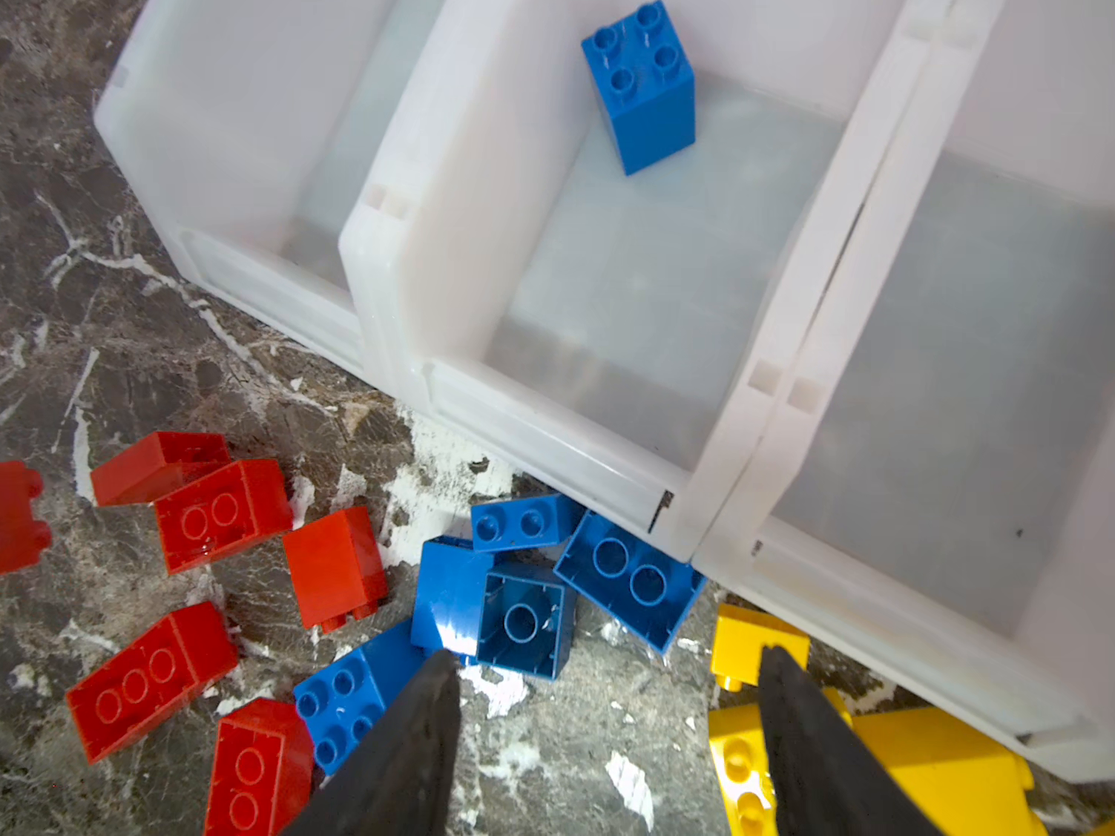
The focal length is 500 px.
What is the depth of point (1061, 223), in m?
0.179
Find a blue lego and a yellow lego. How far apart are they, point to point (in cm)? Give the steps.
Blue lego: pixel (642, 70), depth ~ 17.4 cm
Yellow lego: pixel (751, 630), depth ~ 17.6 cm
Offset in the image plane ~ 18.6 cm
Depth offset = 17.6 - 17.4 = 0.2 cm
Straight-line distance = sqrt(offset in the image plane**2 + depth offset**2) = sqrt(18.6**2 + 0.2**2) = 18.6 cm
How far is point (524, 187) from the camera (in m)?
0.190
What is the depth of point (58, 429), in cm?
26.4
